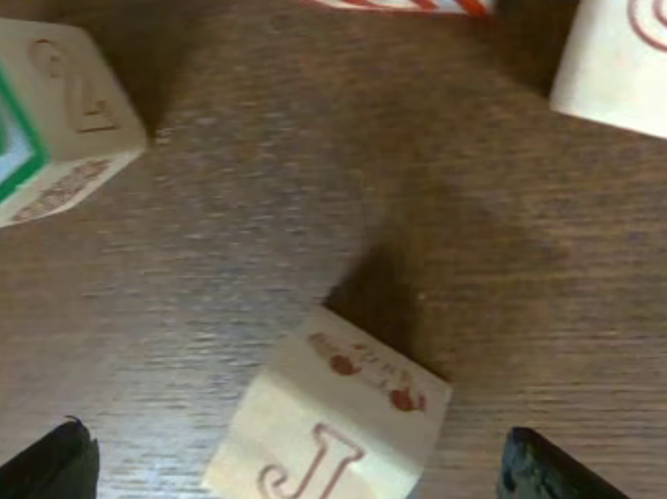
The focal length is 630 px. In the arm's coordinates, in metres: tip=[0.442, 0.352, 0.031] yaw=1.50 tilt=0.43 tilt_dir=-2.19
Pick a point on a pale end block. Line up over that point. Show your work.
Pale end block: at (331, 435)
Where the gripper would land: (310, 433)
Gap right in the image ≈ 0.004 m
Gap up in the image ≈ 0.000 m
Image right, in the arm's axes = (cos(yaw), sin(yaw)) = (cos(1.50), sin(1.50)) = (0.071, 0.997)
Image up, in the arm's axes = (-sin(yaw), cos(yaw)) = (-0.997, 0.071)
Move = gap right · image right + gap up · image up = 0.004 · (0.071, 0.997) + 0.000 · (-0.997, 0.071) = (0.000, 0.004) m
New position = tip + move = (0.442, 0.352) + (0.000, 0.004) = (0.442, 0.356) m
Distance to move = √(0.000² + 0.004²) = 0.004 m
Lined up to begin with (within 0.02 m)? 0.004 < 0.02, so yes
